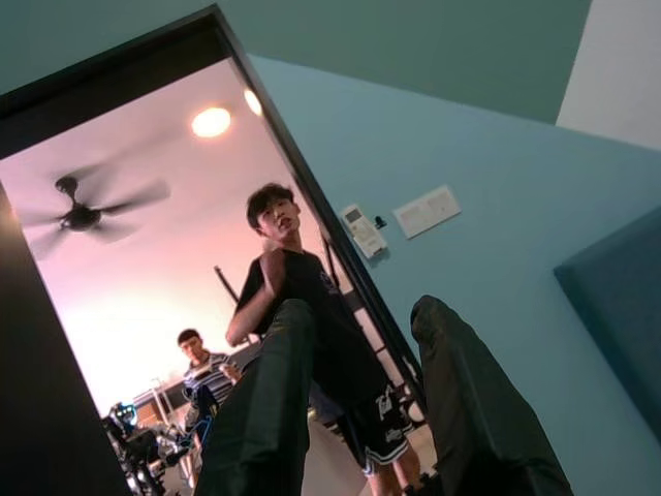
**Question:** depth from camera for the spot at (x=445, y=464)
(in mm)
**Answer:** About 78 mm.

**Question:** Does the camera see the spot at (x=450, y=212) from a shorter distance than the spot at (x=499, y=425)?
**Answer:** No.

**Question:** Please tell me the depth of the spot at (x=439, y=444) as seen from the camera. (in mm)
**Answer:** About 82 mm.

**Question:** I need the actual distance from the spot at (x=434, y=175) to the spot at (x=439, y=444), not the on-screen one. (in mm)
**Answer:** About 1015 mm.

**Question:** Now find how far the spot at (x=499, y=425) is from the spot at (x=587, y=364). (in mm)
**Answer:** About 1046 mm.

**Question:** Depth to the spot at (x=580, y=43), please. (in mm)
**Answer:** About 1071 mm.

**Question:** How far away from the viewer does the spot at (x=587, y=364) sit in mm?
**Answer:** About 937 mm.

